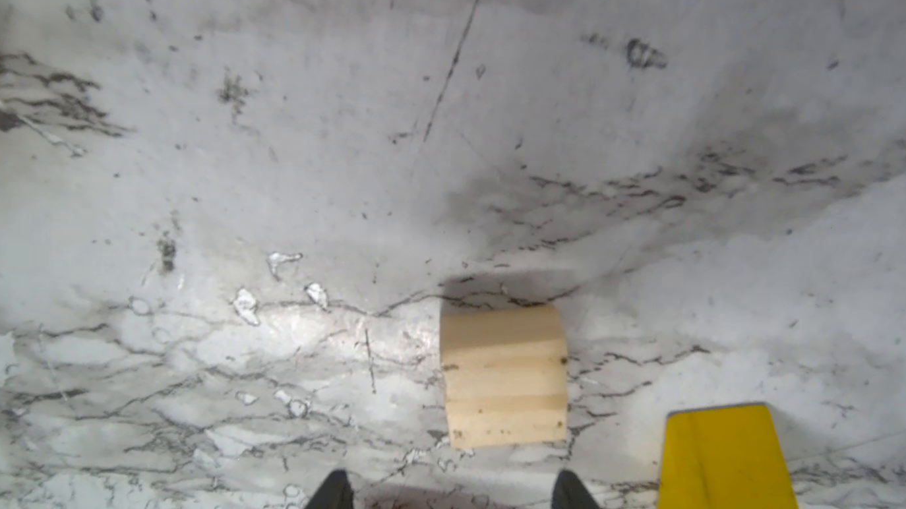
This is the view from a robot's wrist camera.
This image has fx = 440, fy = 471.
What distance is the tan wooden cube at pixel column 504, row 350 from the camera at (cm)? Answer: 10.2
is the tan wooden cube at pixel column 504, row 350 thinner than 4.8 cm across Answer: Yes
